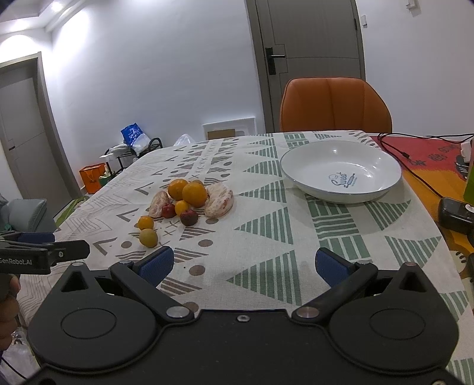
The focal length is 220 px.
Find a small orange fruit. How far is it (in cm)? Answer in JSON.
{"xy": [175, 189], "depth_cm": 37.2}
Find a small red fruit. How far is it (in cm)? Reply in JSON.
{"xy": [168, 211], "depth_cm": 33.7}
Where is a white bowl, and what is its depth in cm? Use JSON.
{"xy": [338, 171], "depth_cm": 37.6}
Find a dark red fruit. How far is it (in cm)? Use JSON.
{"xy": [188, 217], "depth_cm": 31.0}
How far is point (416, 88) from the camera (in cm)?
78.8
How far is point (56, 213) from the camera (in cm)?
200.3
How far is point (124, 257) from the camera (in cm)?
26.8
